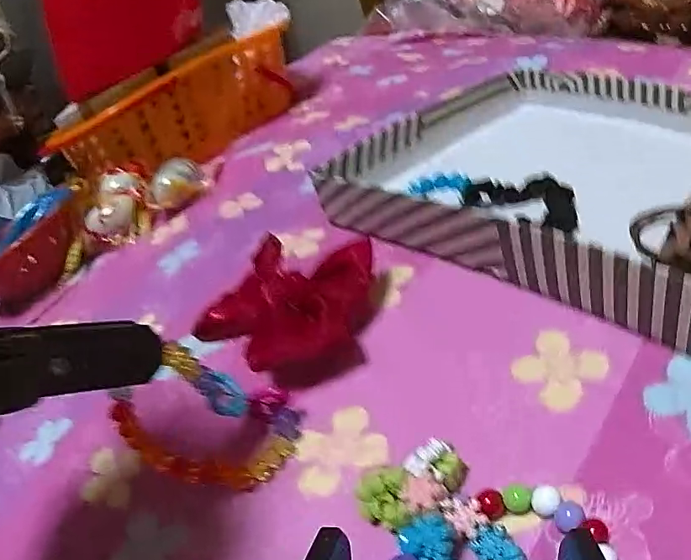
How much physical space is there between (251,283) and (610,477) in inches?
7.86

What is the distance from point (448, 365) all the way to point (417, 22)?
0.840 m

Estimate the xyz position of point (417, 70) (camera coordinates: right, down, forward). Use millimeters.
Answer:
(82, -286, 655)

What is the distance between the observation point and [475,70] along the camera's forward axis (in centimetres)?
58.8

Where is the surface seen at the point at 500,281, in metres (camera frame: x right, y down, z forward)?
(0.072, 0.000, 0.238)

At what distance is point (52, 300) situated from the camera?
43.8 centimetres

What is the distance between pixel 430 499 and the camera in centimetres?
14.2

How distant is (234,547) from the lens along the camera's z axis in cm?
16.6

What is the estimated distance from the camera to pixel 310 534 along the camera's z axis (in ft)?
0.528

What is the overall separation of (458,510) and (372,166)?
10.00 inches

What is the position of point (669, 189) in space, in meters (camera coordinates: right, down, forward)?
(0.185, -0.064, 0.262)

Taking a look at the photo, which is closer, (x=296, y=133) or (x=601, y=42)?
(x=296, y=133)

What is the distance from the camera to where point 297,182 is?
42.6 cm

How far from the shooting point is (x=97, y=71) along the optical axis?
51.2 cm

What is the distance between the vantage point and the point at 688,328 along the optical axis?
15.8 centimetres

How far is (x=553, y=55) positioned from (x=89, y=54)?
21.35 inches

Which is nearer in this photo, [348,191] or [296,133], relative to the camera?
[348,191]

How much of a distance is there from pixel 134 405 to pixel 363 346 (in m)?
0.129

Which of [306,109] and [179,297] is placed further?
[306,109]

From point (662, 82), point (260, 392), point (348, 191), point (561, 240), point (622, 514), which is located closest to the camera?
point (622, 514)

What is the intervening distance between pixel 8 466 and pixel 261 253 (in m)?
0.207

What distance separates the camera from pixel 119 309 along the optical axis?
359 mm

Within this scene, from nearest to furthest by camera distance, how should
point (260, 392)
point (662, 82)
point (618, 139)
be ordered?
point (260, 392) → point (618, 139) → point (662, 82)
